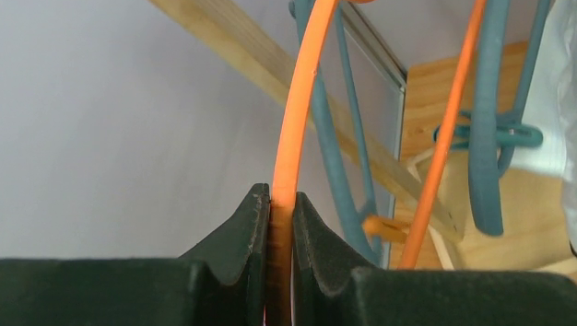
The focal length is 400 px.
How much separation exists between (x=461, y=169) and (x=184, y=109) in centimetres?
46.0

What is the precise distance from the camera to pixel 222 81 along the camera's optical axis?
455 mm

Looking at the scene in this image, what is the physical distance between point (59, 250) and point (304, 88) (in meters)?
0.275

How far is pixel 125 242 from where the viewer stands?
35.2 centimetres

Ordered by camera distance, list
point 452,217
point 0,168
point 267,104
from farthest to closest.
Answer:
point 452,217 > point 267,104 > point 0,168

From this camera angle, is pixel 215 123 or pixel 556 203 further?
pixel 556 203

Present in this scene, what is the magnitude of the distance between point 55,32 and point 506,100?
645 mm

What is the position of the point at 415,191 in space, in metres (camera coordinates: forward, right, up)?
(0.472, 0.149, -0.033)

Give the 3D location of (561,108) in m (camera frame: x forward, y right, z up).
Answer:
(0.247, 0.170, 0.034)

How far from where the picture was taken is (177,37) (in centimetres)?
40.9

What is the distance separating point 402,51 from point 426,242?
36.8 centimetres

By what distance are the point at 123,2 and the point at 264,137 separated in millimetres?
224

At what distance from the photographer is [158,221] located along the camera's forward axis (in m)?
0.379

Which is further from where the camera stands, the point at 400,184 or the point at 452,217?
the point at 452,217

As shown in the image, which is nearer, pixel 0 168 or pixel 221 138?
pixel 0 168

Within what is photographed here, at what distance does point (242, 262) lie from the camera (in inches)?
3.02

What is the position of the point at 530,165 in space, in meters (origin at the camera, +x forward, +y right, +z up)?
(0.228, 0.138, -0.001)

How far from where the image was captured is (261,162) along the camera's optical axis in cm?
49.6

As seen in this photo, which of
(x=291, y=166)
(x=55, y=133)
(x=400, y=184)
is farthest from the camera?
(x=400, y=184)

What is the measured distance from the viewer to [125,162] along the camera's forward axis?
1.169 ft

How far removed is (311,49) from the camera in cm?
12.8

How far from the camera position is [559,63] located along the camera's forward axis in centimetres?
25.5
